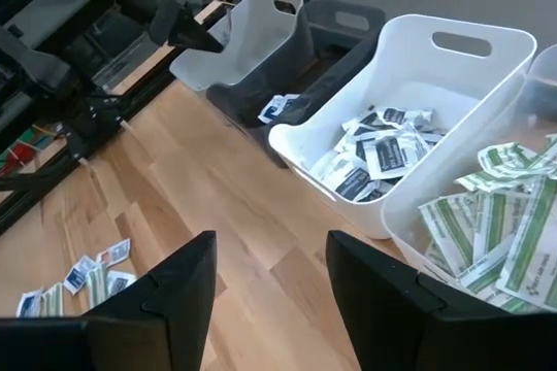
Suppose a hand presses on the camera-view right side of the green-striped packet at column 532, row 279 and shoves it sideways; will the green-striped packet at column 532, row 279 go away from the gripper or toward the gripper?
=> Toward the gripper.
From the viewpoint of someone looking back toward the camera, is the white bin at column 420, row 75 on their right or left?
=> Left.
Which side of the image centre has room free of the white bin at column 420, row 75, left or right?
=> Left.
